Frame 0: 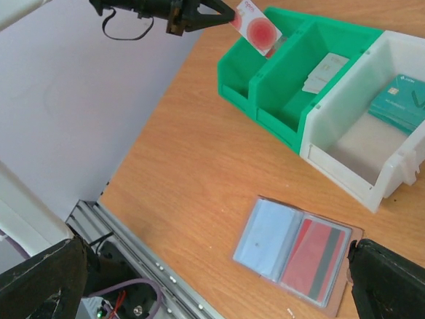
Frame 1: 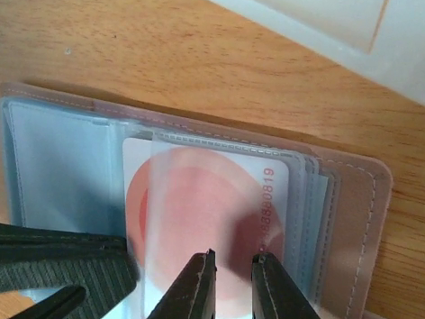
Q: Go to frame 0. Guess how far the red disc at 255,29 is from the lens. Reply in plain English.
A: It's roughly 46 centimeters from the lens.
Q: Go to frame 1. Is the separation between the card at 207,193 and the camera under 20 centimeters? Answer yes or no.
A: Yes
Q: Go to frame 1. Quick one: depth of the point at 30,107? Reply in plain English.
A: Roughly 14 centimeters from the viewpoint.
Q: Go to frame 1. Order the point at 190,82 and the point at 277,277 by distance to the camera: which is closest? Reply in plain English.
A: The point at 277,277.
